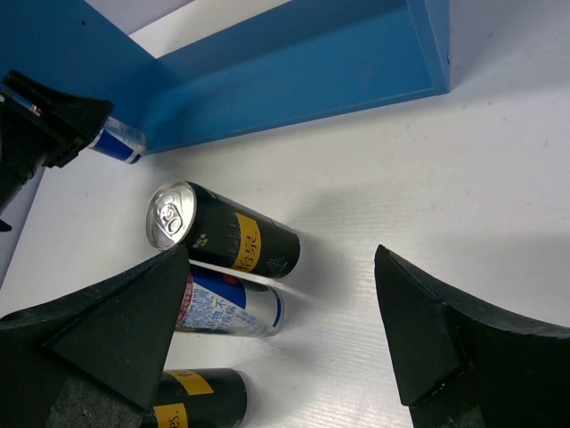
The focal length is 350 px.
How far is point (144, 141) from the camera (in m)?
0.54
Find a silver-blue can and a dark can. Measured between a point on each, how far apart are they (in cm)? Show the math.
Silver-blue can: at (223, 303), depth ≈ 27.3 cm
Dark can: at (224, 234), depth ≈ 26.4 cm
Offset across the image ≈ 5.5 cm
Depth offset = 27.3 − 26.4 = 0.9 cm
Distance = √(offset across the image² + depth offset²) = √(5.5² + 0.9²) = 5.6 cm
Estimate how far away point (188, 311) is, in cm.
24.8
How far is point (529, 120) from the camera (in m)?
0.28
